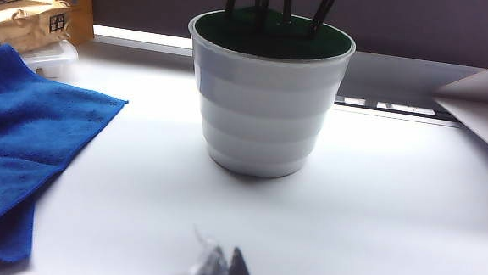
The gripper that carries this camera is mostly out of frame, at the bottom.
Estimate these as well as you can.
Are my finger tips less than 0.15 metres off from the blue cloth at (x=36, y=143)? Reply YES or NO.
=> NO.
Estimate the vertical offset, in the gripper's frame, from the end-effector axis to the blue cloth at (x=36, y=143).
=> 5.4 inches down.
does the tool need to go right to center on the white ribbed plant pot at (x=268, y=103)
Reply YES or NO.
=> YES.
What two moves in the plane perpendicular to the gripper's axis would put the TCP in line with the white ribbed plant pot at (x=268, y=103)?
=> 0.5 inches to the right, 3.1 inches down.
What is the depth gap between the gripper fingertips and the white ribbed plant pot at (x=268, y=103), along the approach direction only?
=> ~9.0 inches.
